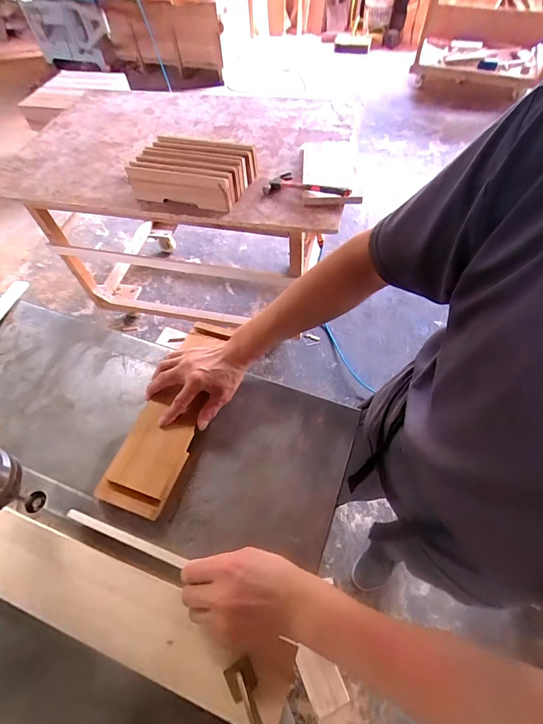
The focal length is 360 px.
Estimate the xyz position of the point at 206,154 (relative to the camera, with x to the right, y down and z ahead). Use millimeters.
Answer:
(-190, -604, 1042)

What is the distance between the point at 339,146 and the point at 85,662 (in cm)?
143.1

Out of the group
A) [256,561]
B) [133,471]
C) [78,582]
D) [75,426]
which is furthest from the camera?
[75,426]

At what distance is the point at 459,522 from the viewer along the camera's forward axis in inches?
13.01

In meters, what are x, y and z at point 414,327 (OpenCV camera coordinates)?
(0.705, -0.168, 1.757)

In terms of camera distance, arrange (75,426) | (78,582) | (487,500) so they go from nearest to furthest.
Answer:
(487,500) → (78,582) → (75,426)

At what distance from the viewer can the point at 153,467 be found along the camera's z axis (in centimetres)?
51.0

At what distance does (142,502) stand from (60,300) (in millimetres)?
1969

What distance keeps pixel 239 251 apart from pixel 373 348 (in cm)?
98.8

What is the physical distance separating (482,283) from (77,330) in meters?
0.657

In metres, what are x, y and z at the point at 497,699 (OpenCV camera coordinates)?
(0.186, 0.278, 0.295)

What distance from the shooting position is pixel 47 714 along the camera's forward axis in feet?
1.257

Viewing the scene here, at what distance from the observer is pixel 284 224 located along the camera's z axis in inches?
40.63

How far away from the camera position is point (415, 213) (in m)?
0.387

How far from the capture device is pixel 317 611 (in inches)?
13.87

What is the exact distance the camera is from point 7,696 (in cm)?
39.1

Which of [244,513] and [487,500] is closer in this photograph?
[487,500]

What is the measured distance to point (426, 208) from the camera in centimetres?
37.1

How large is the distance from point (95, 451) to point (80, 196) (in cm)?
100.0

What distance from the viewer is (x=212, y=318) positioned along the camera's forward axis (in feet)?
5.471

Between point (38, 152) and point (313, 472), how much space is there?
5.232 ft

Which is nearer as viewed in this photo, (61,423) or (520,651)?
(61,423)

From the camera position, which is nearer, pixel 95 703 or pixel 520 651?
pixel 95 703
